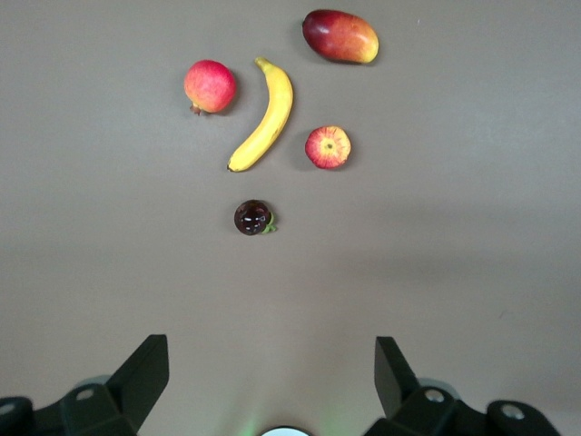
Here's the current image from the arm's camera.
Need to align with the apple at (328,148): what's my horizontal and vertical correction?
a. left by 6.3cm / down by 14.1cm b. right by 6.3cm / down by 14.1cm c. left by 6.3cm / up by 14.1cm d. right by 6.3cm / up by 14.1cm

d. right by 6.3cm / up by 14.1cm

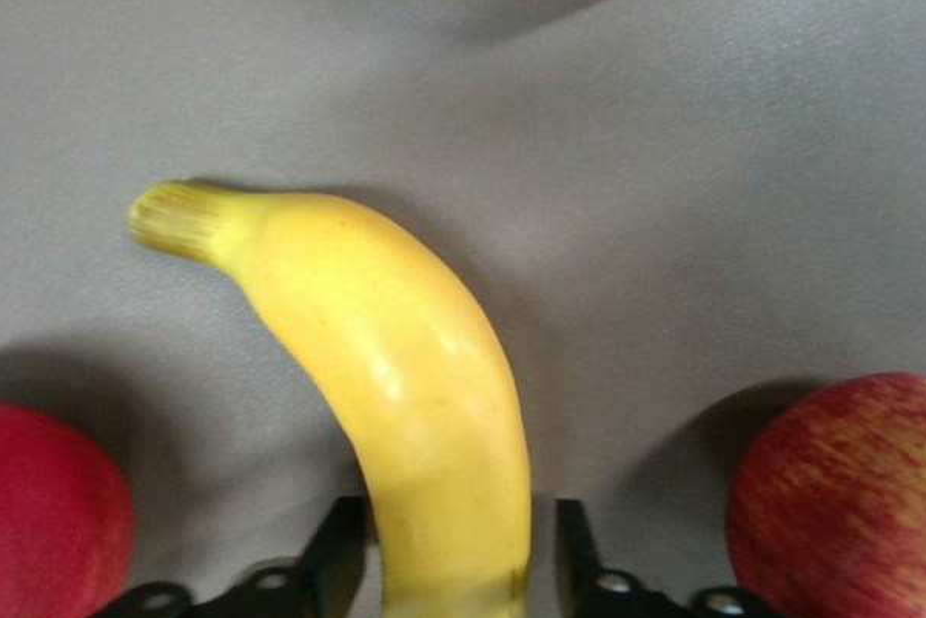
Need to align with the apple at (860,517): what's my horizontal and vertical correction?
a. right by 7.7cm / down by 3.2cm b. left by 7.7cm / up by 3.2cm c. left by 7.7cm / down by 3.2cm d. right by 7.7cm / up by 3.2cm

d. right by 7.7cm / up by 3.2cm

